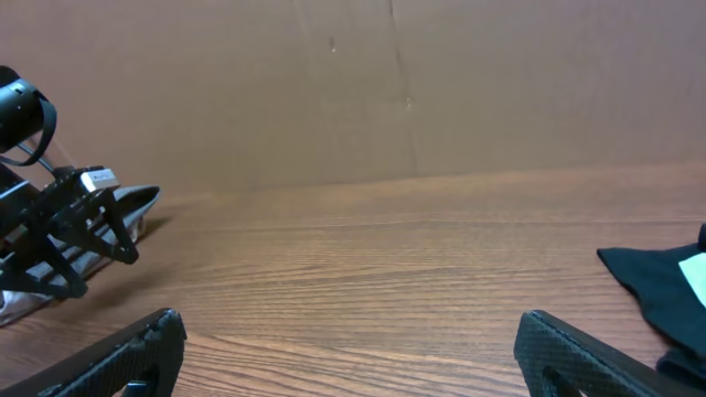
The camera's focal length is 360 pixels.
Compute the depth of the black garment at pixel (662, 288) in camera coordinates.
A. 61.2cm
B. 15.1cm
C. 30.4cm
C
depth from camera for point (487, 200)
A. 85.0cm
B. 51.5cm
B
So how far away from us is the brown cardboard wall at pixel (353, 88) in this picture?
A. 104.9cm
B. 58.5cm
B
How far is it from the black garment at pixel (662, 288) over to point (490, 199)?
A. 15.1cm
B. 23.5cm
C. 9.7cm
B
Estimate the distance that separates point (511, 374) and the brown cardboard wall at pixel (353, 88).
A. 45.7cm
B. 164.3cm
C. 86.7cm
D. 311.5cm
A
From where this photo was taken, how far away is point (511, 374)?
A. 105.8cm
B. 53.7cm
C. 27.3cm
C
For this image, is the camera closer to point (383, 288) or not, when compared with point (248, 153)?
A. No
B. Yes
B
